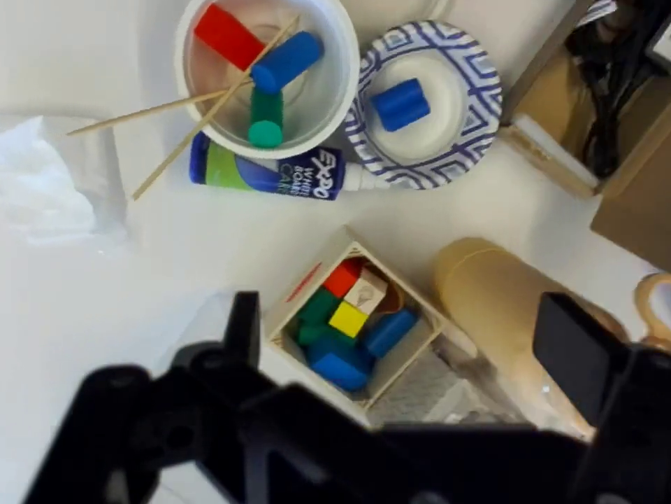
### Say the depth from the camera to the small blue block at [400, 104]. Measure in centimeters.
The depth is 49 centimeters.

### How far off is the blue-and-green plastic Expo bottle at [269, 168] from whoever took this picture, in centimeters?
The depth is 47 centimeters.

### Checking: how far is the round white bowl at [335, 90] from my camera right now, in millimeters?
Maybe 467 millimeters.

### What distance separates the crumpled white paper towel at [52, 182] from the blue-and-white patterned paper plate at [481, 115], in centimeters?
It comes to 42 centimeters.

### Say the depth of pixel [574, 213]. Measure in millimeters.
It's 587 millimeters away.

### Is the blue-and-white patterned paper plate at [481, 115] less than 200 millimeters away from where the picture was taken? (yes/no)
no

